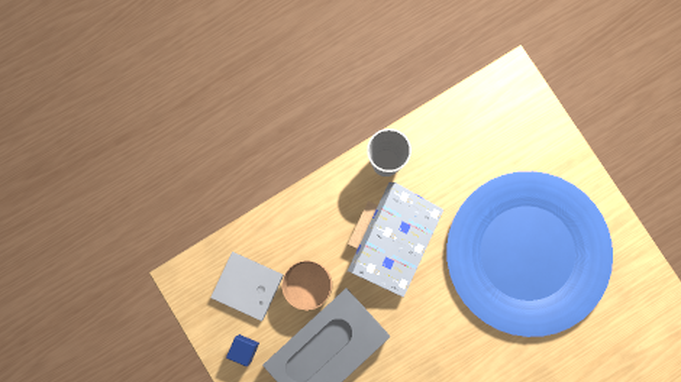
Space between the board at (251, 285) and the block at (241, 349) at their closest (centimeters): 3.5 cm
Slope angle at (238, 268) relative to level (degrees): 0 degrees
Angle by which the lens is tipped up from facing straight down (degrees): 10 degrees
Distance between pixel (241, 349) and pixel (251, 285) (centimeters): 10.1 cm
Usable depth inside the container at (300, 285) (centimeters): 4.3 cm
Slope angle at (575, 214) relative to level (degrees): 10 degrees
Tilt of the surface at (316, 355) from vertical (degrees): 90 degrees
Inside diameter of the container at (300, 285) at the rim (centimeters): 7.4 cm
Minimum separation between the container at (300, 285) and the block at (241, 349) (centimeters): 8.5 cm
